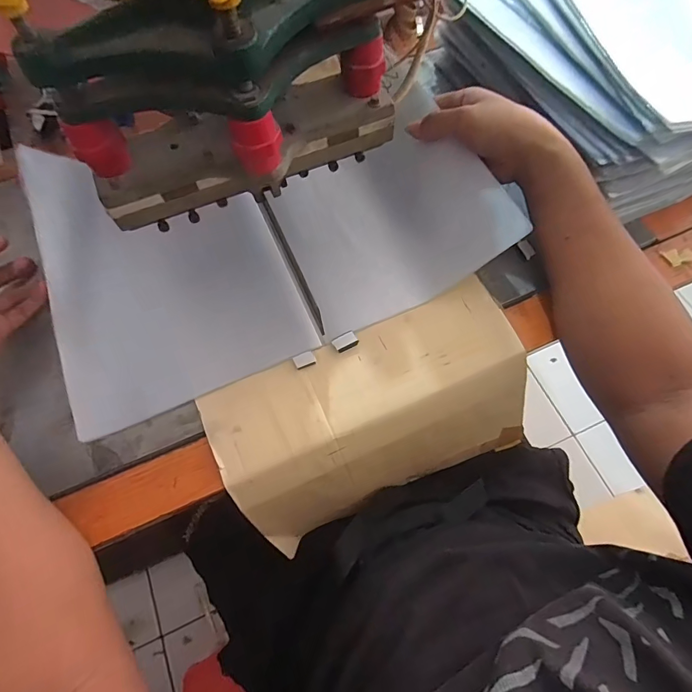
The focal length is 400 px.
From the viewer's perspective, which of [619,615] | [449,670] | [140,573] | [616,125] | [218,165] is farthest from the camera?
[140,573]

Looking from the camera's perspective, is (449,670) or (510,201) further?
(510,201)

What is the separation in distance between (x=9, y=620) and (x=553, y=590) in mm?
381

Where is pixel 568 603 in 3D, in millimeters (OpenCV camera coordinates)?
(148, 171, 267)

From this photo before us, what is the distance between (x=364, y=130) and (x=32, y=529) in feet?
1.390

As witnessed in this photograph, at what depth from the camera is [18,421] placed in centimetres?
37.2

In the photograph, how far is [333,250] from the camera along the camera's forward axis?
0.437 metres

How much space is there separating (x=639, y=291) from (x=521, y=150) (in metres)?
0.161

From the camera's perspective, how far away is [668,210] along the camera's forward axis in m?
0.453

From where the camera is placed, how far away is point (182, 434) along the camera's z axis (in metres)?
0.361

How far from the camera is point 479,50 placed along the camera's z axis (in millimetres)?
481

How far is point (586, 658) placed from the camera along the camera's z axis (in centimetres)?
22.2

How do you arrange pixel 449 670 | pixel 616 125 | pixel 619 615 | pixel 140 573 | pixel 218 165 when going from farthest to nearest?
pixel 140 573, pixel 616 125, pixel 218 165, pixel 449 670, pixel 619 615

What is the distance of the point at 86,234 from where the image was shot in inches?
16.36

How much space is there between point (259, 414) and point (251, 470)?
0.049 m

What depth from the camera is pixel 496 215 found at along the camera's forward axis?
39.6 centimetres

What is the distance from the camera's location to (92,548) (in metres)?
0.330

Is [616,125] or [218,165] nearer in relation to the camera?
[218,165]

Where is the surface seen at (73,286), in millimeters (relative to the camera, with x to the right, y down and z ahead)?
(-268, -59, 396)

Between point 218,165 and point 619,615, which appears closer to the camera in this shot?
point 619,615

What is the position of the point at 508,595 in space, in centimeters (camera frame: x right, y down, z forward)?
(11.9, 18.2, 29.4)

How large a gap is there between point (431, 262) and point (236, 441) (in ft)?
0.861

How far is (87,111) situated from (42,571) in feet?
1.078
